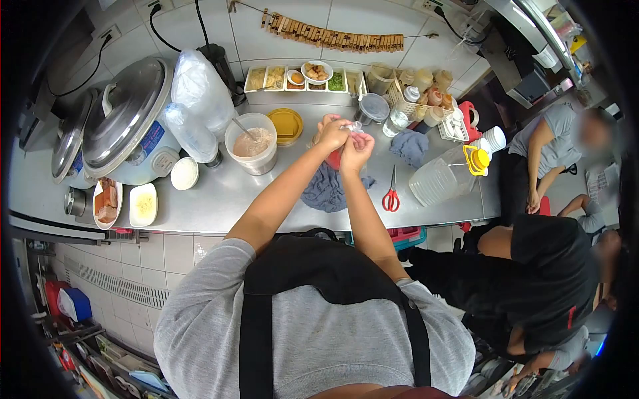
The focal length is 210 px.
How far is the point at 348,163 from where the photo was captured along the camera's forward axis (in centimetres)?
47.7

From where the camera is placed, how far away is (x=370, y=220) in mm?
429

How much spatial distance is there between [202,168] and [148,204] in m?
0.25

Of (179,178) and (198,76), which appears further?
(179,178)

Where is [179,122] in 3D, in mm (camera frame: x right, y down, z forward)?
(-314, -168, 341)

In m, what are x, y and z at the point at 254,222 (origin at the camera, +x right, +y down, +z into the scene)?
(-0.121, 0.040, 0.341)

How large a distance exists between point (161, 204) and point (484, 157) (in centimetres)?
100.5

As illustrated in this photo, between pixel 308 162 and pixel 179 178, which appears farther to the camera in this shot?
pixel 179 178

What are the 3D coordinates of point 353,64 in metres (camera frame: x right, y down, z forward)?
(0.111, -0.506, 0.641)

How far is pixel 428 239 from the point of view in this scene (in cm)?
150.3

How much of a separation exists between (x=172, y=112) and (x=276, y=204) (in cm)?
31.6

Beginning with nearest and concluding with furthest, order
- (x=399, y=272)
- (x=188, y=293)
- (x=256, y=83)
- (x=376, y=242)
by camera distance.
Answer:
(x=188, y=293)
(x=399, y=272)
(x=376, y=242)
(x=256, y=83)

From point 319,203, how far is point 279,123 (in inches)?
12.05

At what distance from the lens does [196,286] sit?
17.4 centimetres

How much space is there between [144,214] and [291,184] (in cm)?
59.3

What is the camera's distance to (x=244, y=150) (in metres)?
0.56

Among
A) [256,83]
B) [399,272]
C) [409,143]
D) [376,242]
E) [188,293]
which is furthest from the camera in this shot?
[409,143]

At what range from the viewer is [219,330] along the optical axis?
0.14 metres

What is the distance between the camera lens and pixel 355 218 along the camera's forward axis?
1.471ft

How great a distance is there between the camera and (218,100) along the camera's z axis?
0.47m

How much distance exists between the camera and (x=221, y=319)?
0.15 meters

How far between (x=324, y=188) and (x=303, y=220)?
0.12m
